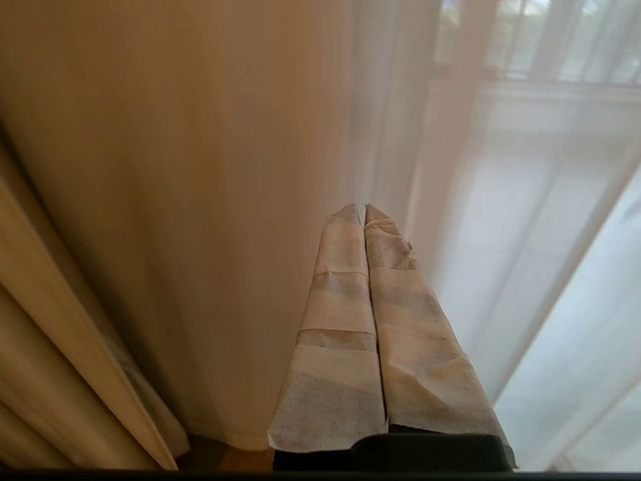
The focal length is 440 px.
As seen in the photo, which lies farther from the camera: the point at 79,103 or the point at 278,358?
point at 278,358
hey which is further back, the point at 46,89 or the point at 511,425
point at 511,425
i need the depth for the point at 473,339
Report lengths in centimeters. Number only.
81.1
how far between the point at 511,425 and the point at 46,89
Report lengths in centimeters. Number only.
109.6
Find the distance between the point at 67,65 and the camera. Report lengths in centimeters. Number only.
52.8
